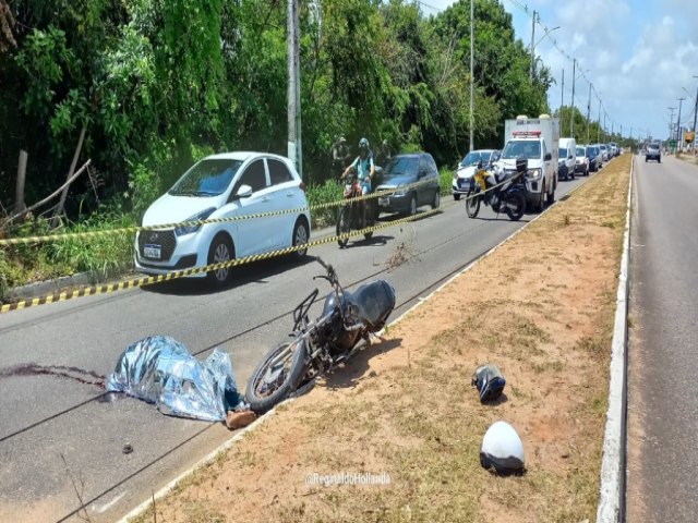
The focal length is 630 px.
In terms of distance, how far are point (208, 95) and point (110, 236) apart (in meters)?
4.54

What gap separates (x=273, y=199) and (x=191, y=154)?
12.5 ft

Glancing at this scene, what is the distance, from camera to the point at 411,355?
590 cm

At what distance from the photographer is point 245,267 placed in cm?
1066

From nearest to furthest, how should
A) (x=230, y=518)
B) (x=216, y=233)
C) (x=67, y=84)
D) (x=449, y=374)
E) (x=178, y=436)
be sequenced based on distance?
(x=230, y=518) < (x=178, y=436) < (x=449, y=374) < (x=216, y=233) < (x=67, y=84)

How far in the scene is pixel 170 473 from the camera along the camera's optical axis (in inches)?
160

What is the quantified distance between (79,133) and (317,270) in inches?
215

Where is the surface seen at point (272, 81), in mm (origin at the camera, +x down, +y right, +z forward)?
(-4770, -2032, 16750)

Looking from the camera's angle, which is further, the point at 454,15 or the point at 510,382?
the point at 454,15

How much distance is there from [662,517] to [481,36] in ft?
167

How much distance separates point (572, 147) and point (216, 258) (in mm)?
33424

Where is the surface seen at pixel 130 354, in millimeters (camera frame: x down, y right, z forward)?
(781, -1831, 5309)

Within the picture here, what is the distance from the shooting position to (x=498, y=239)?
1411 cm

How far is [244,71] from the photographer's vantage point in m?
16.1

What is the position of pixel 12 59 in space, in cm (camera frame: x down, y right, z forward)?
(-344, -573, 1079)

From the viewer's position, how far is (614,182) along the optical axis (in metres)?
32.1

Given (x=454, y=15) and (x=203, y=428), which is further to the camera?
(x=454, y=15)

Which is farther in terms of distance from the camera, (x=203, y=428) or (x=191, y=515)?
(x=203, y=428)

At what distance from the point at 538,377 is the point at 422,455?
1.86 metres

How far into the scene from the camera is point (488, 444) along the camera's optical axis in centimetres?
388

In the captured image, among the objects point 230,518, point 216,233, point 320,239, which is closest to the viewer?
point 230,518

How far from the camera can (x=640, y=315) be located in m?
7.91

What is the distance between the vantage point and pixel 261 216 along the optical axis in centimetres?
1004
